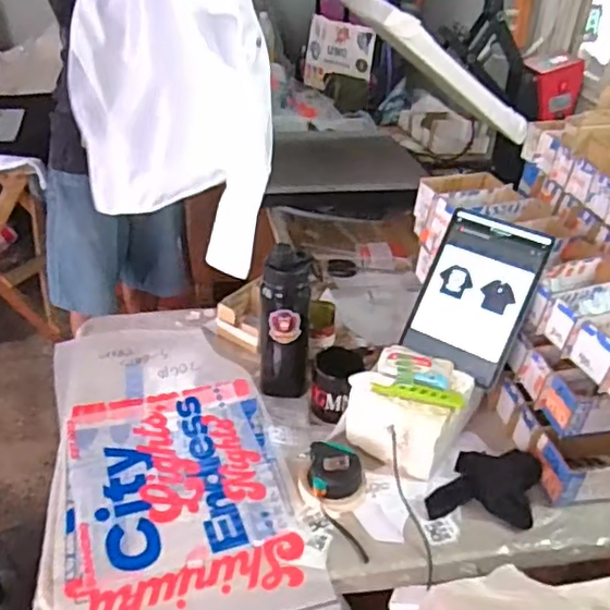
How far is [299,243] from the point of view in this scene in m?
1.578

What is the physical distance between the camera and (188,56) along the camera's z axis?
1.192 meters

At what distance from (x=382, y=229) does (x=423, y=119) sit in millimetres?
725

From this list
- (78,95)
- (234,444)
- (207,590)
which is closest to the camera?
(207,590)

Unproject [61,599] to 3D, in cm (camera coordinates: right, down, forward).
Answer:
(-28.3, 34.3, 75.6)

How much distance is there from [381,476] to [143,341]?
492 mm

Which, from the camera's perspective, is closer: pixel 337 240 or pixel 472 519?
pixel 472 519

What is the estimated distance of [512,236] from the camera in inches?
39.38

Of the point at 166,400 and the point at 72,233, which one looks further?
the point at 72,233

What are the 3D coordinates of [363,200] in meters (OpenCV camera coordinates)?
(0.156, -0.278, 1.738)

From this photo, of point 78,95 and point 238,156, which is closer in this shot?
point 238,156

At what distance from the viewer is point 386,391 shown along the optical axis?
920 millimetres

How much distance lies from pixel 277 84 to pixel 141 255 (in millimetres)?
926

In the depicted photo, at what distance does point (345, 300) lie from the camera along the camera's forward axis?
132.7cm

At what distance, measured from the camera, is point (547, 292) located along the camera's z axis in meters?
0.966

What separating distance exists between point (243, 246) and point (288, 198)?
553mm

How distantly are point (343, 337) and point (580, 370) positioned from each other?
16.39 inches

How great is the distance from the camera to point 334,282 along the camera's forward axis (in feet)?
4.547

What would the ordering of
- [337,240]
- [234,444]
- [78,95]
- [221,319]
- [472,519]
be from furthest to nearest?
[337,240] → [78,95] → [221,319] → [234,444] → [472,519]

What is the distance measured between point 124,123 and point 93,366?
0.522 meters

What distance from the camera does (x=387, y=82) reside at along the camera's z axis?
8.184ft

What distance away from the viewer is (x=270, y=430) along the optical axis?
993 millimetres

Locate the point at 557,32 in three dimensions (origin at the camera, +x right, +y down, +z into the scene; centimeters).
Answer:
(73.4, -79.5, 189.3)
